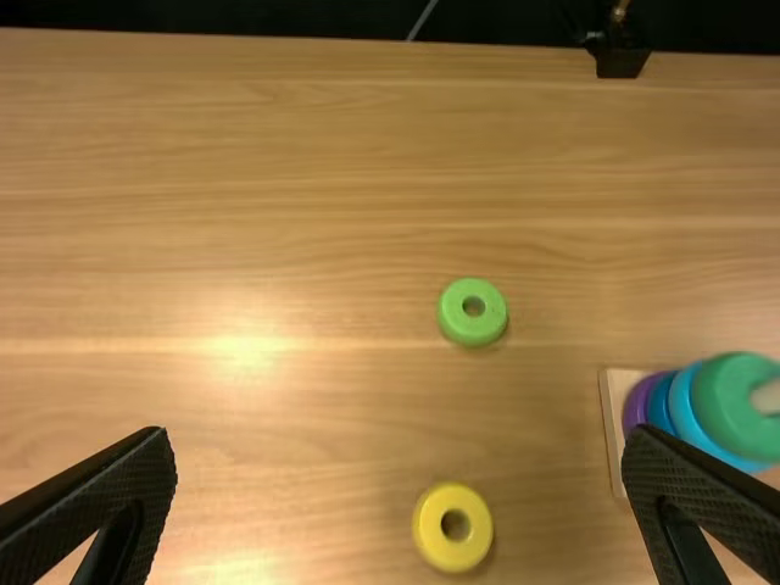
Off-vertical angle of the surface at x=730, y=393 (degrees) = 83
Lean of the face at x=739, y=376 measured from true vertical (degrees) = 85
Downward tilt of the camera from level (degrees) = 62
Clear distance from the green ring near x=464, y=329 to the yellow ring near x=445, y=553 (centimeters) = 10
